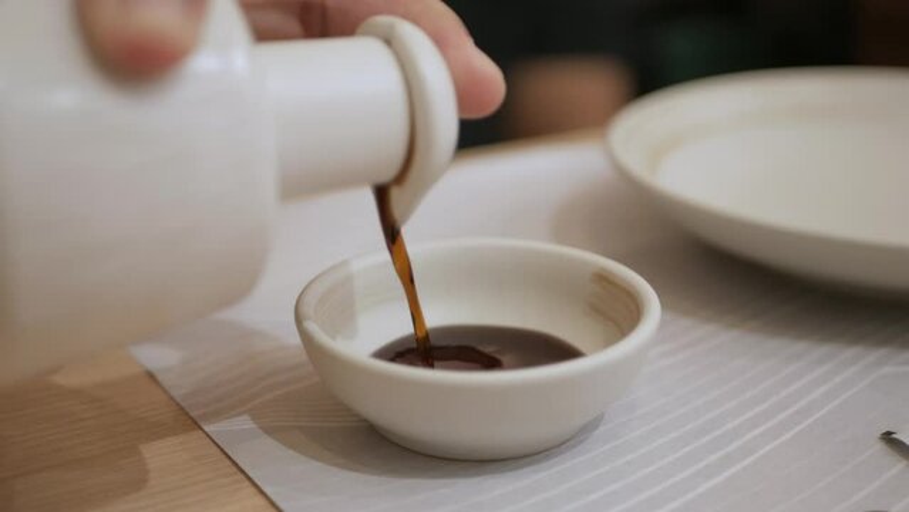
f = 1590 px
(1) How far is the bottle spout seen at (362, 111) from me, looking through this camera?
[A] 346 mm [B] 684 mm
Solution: A
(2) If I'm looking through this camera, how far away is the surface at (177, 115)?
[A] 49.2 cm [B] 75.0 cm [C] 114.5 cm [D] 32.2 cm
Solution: D
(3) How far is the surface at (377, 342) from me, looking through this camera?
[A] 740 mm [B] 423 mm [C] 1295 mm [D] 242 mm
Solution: B
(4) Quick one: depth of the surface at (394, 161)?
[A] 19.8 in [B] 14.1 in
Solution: B
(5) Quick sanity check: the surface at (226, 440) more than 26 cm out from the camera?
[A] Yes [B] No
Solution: A
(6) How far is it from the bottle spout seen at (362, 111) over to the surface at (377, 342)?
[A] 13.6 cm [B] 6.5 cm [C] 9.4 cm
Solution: C
